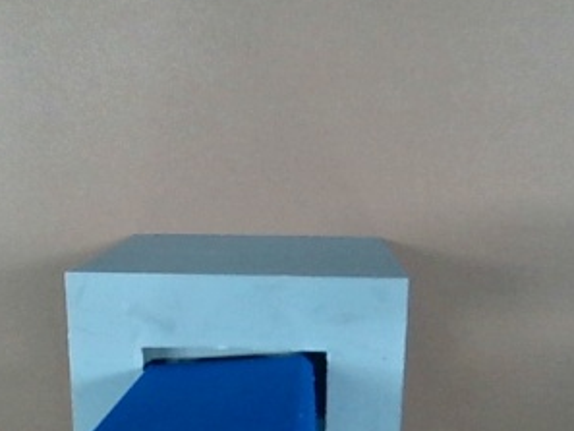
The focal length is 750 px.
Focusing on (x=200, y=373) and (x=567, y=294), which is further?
(x=567, y=294)

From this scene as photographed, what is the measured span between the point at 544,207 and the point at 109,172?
155mm

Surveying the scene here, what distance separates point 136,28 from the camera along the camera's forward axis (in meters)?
0.265

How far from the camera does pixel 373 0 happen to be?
0.264 m

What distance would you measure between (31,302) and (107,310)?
95 millimetres

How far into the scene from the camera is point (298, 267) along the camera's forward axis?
20.3 centimetres

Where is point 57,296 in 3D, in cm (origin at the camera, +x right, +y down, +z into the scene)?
(-8.6, 3.0, 27.3)

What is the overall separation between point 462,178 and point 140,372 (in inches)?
5.37

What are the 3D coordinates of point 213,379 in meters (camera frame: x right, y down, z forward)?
(-0.018, 0.040, 0.179)

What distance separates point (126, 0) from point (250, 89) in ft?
0.170

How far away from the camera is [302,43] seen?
10.43 inches

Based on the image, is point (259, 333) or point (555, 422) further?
point (555, 422)

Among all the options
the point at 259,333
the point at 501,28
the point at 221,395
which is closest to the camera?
the point at 221,395

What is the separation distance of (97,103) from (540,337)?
181 mm

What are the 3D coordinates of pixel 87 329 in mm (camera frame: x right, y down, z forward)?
(-53, 30, 193)

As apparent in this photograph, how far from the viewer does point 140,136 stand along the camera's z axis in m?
0.268

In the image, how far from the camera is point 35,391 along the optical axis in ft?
0.908

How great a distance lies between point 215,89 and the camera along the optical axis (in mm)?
266

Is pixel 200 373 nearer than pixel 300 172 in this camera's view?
Yes

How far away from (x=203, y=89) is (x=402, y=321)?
118mm

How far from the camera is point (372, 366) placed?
0.195 m

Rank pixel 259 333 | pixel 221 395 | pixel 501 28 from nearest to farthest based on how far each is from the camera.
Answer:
1. pixel 221 395
2. pixel 259 333
3. pixel 501 28

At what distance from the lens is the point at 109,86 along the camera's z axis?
26.7 cm
